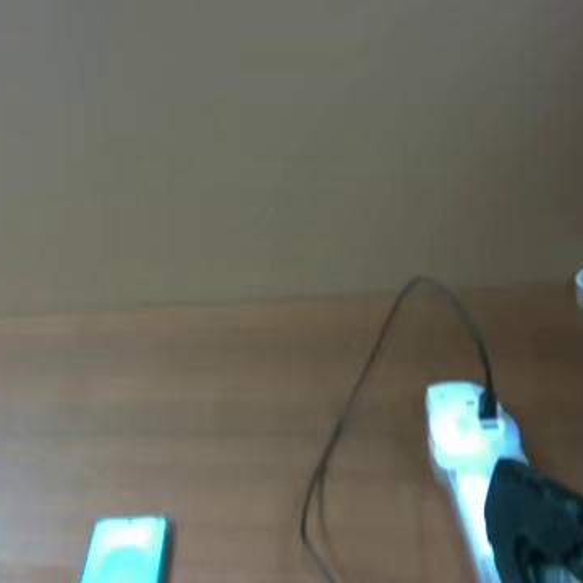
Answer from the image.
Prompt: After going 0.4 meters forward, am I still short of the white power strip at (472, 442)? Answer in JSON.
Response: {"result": false}

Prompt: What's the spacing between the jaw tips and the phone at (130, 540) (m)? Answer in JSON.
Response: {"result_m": 0.416}

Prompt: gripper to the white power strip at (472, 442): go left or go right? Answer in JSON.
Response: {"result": "right"}

